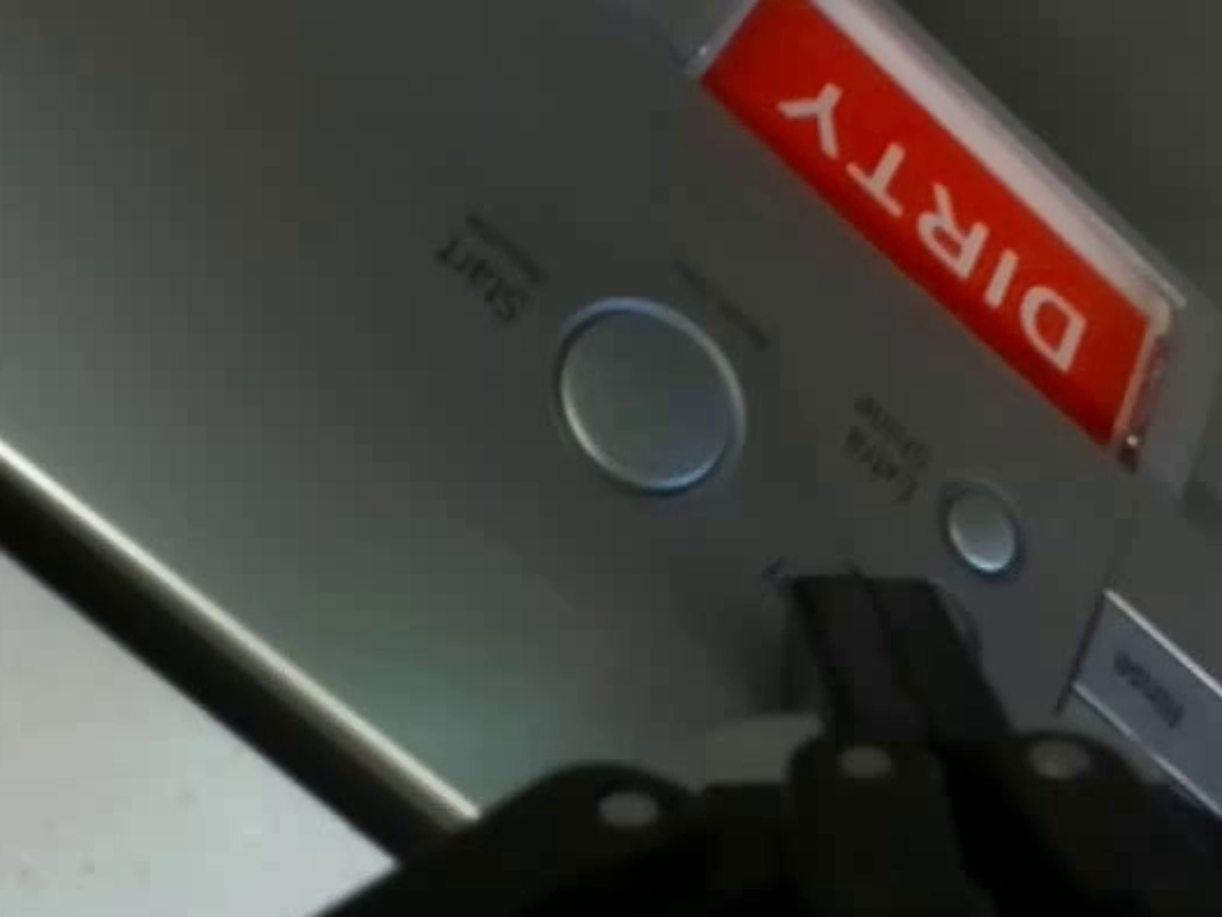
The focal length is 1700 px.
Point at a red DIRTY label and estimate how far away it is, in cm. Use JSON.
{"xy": [820, 100], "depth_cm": 22.9}
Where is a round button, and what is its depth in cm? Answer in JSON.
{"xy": [644, 378], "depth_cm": 18.2}
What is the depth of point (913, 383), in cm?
20.0
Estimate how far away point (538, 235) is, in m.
0.18
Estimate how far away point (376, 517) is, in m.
0.16
